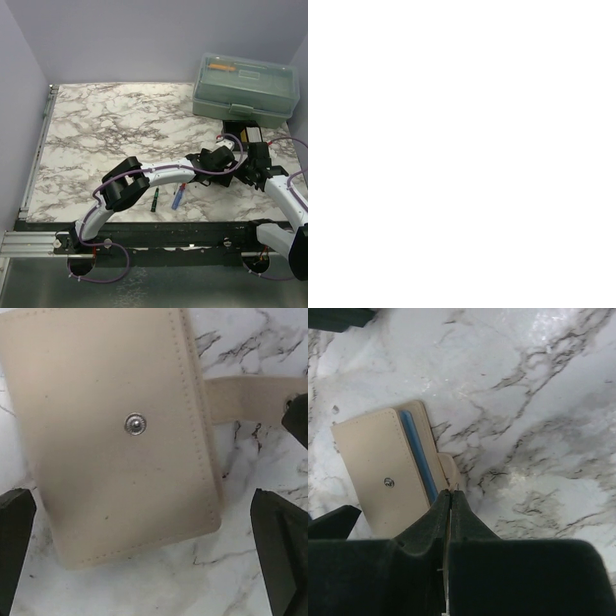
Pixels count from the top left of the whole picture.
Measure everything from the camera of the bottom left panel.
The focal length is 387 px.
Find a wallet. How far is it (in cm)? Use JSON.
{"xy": [111, 422], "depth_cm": 15.3}
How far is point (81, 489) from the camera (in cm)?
15.6
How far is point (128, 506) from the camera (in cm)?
15.9
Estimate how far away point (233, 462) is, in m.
0.19
